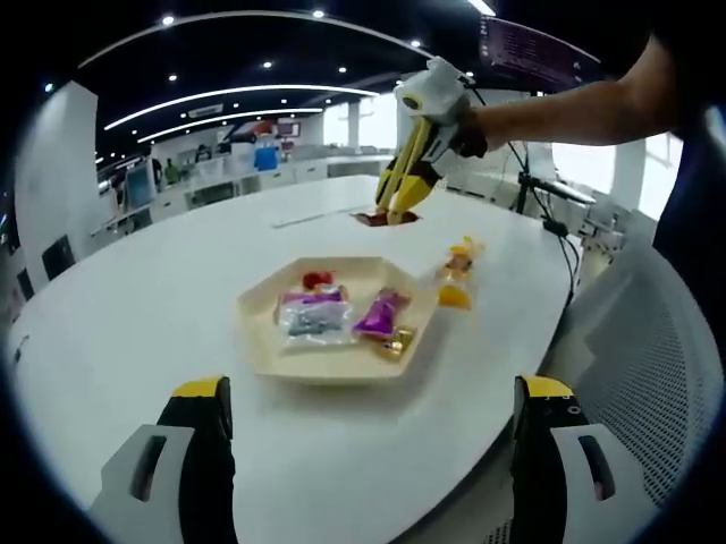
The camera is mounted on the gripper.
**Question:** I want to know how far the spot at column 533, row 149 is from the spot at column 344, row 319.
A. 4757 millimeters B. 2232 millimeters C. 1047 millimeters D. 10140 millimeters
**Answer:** C

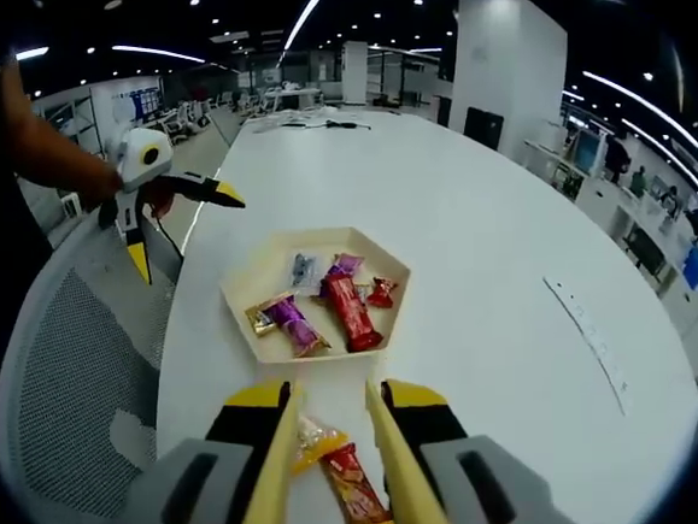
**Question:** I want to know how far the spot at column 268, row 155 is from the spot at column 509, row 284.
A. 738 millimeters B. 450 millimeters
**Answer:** A

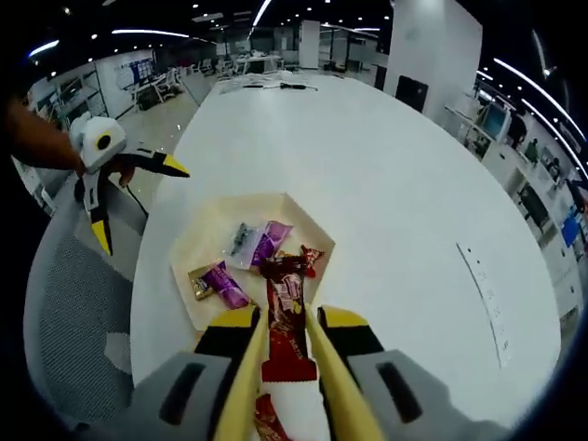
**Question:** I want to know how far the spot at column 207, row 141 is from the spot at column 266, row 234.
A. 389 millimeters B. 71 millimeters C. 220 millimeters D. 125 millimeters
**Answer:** A

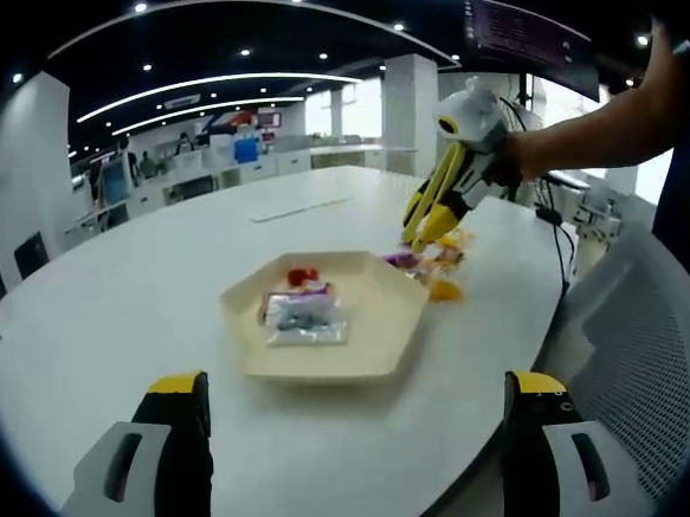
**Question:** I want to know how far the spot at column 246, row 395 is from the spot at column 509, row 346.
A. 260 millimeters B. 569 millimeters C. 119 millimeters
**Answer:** A

